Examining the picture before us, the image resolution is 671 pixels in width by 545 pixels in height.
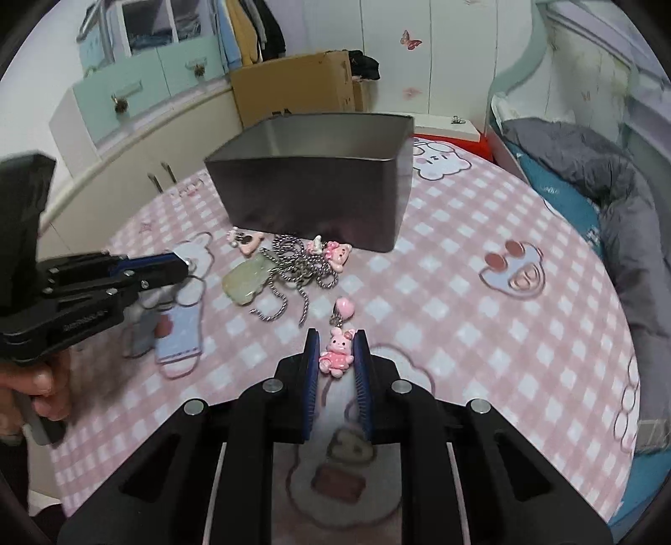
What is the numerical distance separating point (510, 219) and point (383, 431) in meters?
0.200

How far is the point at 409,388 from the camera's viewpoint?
0.238 ft

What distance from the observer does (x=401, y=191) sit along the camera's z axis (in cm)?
16.1

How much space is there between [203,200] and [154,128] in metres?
0.651

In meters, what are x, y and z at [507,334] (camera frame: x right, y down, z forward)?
(0.099, 0.035, 0.121)

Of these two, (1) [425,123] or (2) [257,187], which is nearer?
(2) [257,187]

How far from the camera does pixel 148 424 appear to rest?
0.106m

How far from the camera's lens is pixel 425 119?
1237 millimetres

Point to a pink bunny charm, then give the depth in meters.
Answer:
[336, 356], 0.126 meters

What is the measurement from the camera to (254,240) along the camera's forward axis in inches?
7.49

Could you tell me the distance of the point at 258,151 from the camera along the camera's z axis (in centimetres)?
22.0

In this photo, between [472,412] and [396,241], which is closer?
[472,412]

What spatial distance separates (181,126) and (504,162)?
1.409 m

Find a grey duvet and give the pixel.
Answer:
(608, 176)

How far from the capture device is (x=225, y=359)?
0.439 ft

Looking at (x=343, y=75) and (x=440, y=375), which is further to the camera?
(x=343, y=75)

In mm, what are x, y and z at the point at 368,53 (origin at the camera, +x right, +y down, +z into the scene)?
(197, -1288, 1102)

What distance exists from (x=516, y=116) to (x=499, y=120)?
0.129 meters

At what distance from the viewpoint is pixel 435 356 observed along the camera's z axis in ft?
0.400
